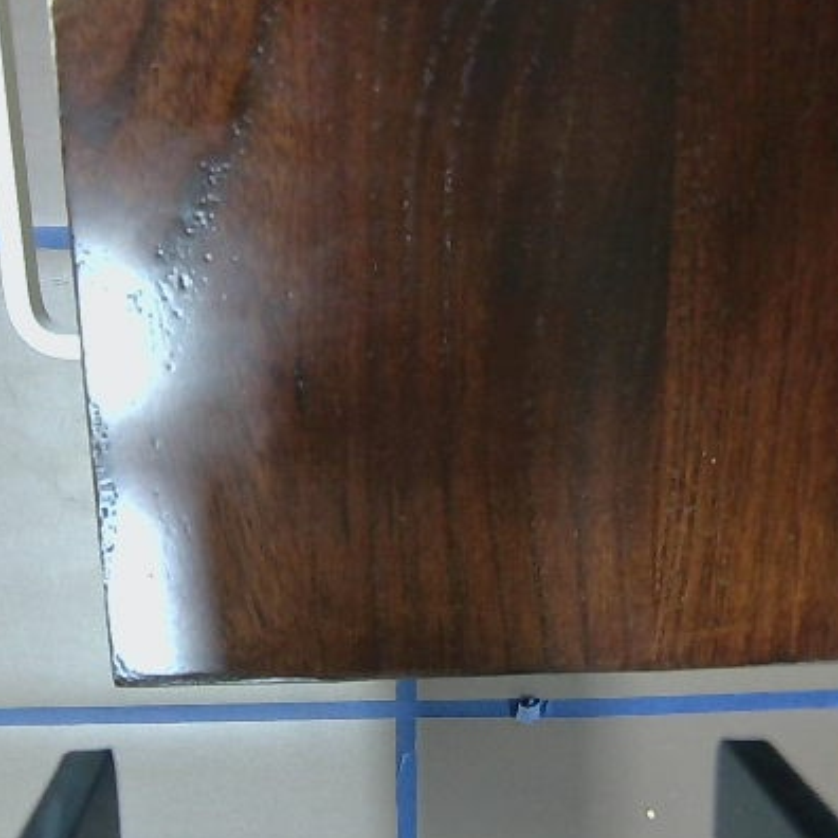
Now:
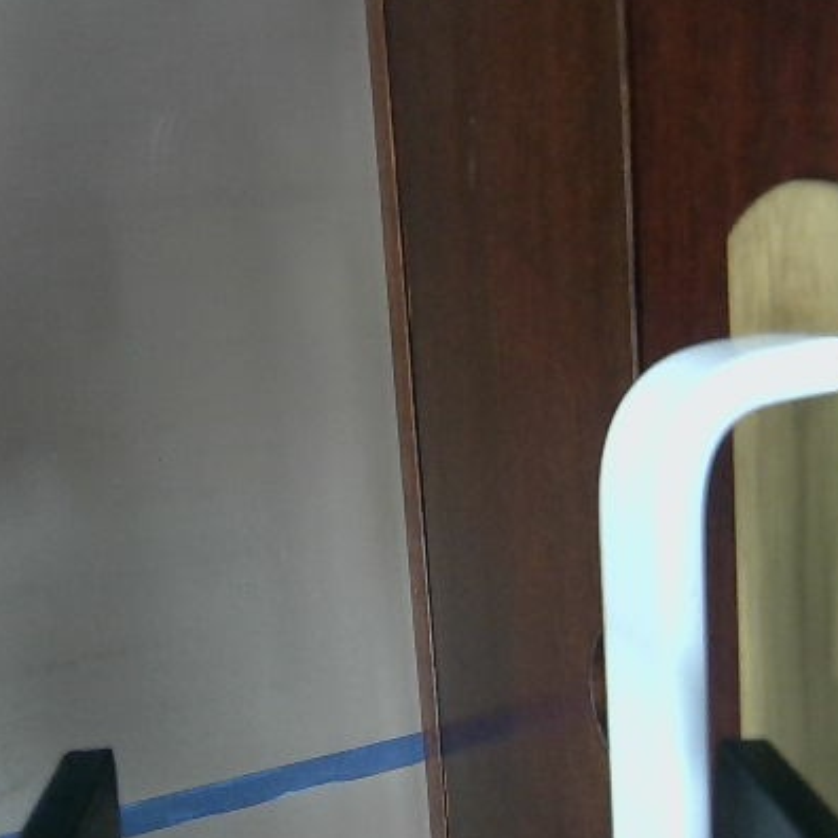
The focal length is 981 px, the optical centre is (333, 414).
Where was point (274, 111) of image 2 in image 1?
out of view
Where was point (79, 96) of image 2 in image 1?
out of view
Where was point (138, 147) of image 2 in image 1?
out of view
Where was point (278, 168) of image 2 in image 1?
out of view
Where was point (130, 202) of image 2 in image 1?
out of view
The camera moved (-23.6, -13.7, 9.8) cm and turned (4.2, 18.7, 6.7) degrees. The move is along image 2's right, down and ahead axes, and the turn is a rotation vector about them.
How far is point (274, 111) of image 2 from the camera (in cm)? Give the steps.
Same point in image 1: out of view, so can't triangulate
Estimated depth ≈ 26.5 cm
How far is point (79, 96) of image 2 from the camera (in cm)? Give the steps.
Same point in image 1: out of view, so can't triangulate
Estimated depth ≈ 24.8 cm
